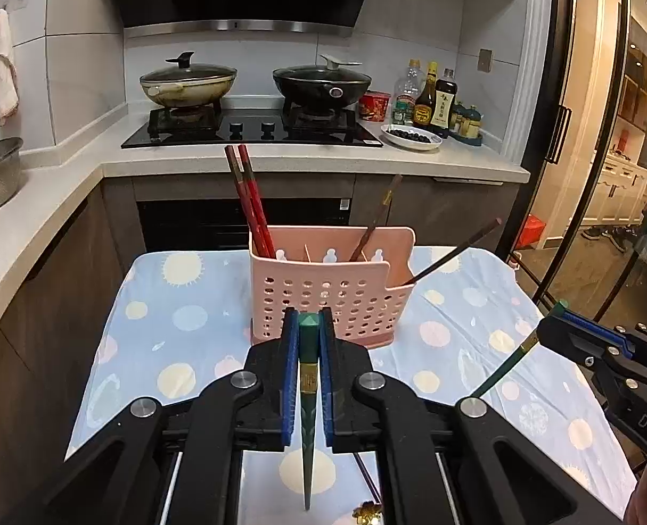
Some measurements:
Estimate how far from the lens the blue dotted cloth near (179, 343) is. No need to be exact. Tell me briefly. Looking through the camera, the blue dotted cloth near (179, 343) is about 15in away.
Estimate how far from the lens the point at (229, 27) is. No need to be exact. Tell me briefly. Looking through the camera, the point at (229, 27) is about 37in away.
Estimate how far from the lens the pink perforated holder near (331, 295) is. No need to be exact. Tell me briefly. Looking through the camera, the pink perforated holder near (331, 295) is about 13in away.
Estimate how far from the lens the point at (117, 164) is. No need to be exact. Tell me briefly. Looking through the camera, the point at (117, 164) is about 26in away.
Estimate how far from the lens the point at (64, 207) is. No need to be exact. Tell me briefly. Looking through the camera, the point at (64, 207) is about 20in away.
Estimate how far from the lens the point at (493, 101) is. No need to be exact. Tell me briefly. Looking through the camera, the point at (493, 101) is about 41in away.
